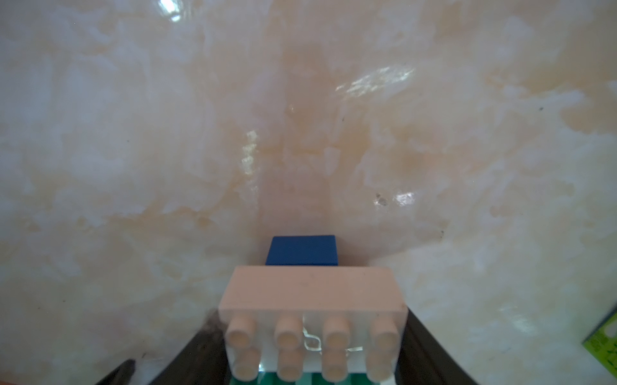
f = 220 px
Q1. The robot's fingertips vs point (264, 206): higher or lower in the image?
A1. The robot's fingertips are lower in the image.

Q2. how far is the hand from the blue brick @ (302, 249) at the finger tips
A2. The gap is 25 mm.

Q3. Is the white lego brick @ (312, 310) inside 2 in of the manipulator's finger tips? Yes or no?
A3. Yes.

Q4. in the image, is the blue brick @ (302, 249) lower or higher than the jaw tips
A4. The blue brick @ (302, 249) is higher in the image.

